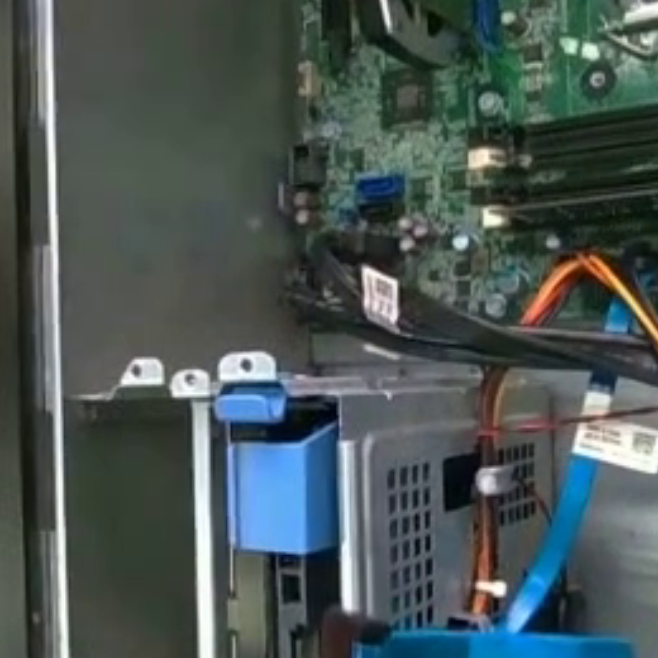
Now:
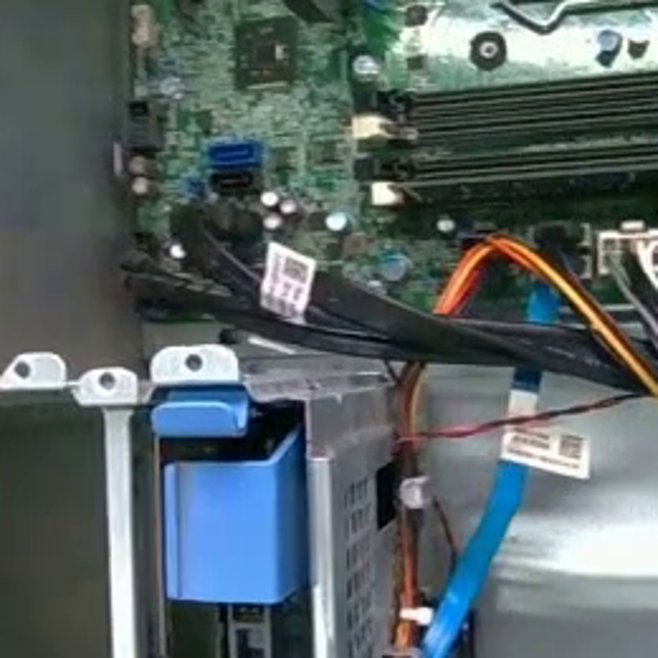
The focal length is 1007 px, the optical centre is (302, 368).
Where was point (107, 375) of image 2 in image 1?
[190, 375]
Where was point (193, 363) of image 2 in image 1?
[246, 365]
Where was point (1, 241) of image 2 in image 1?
[157, 271]
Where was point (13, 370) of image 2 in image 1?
[130, 371]
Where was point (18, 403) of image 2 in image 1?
[143, 396]
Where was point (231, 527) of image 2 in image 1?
[273, 494]
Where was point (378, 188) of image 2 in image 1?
[486, 212]
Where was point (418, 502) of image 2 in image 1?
[492, 488]
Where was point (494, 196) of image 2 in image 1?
[595, 215]
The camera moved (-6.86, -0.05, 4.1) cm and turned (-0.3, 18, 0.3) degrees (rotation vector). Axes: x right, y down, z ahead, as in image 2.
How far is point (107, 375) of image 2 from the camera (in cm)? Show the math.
Same point in image 1: (190, 375)
Lens distortion: small
Corrected for the turn = (190, 375) rotated by (0.3, -18, -0.3) degrees = (-154, 372)
Parallax in x = -154 − 107 = -261 px
Pixels from centre = -154 − 302 = -456 px
Depth = (focal length × move right − pixels from centre × move ahead) / parallax = (1007 × (-6.86) − (-456) × 4.1) / (-261) = (-6908.02 − (-1869.6)) / (-261) = -5038.42 / (-261) = 19.3 cm
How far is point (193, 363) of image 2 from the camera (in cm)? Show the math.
Same point in image 1: (246, 365)
Lens distortion: small
Corrected for the turn = (246, 365) rotated by (0.3, -18, -0.3) degrees = (-88, 360)
Parallax in x = -88 − 193 = -281 px
Pixels from centre = -88 − 302 = -390 px
Depth = (focal length × move right − pixels from centre × move ahead) / parallax = (1007 × (-6.86) − (-390) × 4.1) / (-281) = (-6908.02 − (-1599)) / (-281) = -5309.02 / (-281) = 18.9 cm
